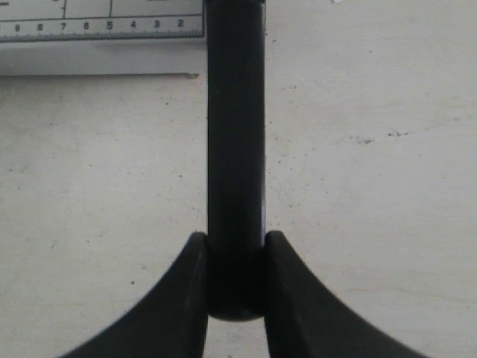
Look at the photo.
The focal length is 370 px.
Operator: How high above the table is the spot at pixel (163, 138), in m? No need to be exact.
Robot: ~0.00 m
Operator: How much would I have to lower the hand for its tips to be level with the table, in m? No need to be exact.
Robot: ~0.05 m
